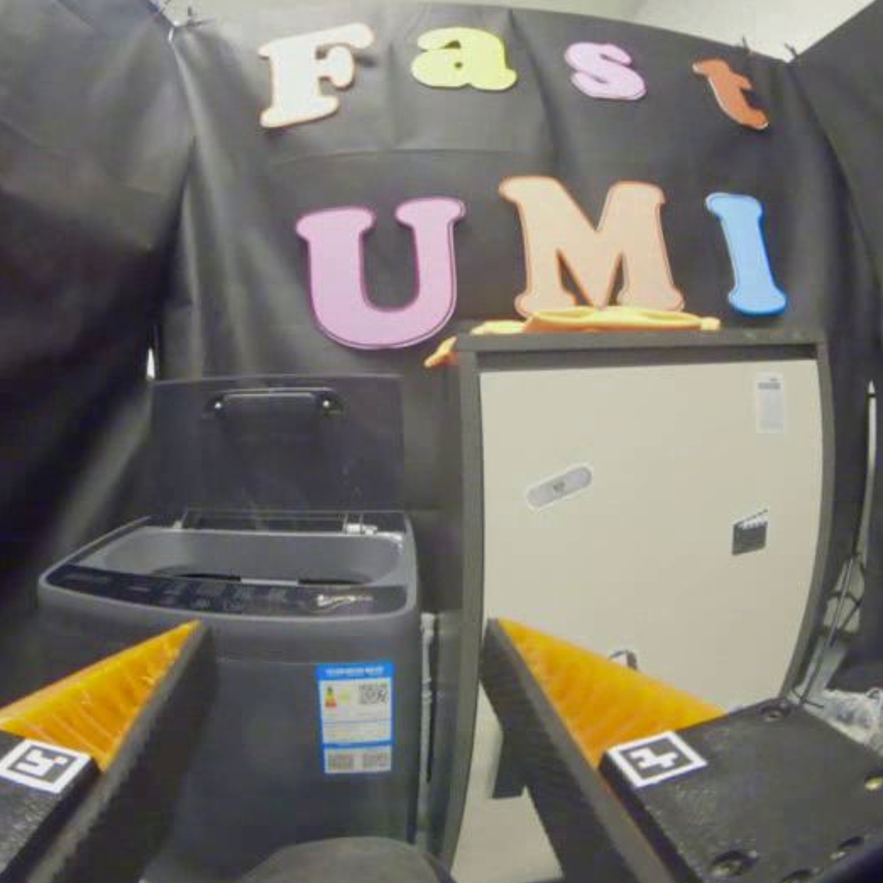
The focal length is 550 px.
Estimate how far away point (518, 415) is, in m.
0.400
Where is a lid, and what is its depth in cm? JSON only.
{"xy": [271, 444], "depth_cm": 71.1}
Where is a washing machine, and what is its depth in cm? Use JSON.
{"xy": [271, 550], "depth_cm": 67.2}
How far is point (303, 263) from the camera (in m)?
0.985
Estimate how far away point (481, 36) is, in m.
0.986
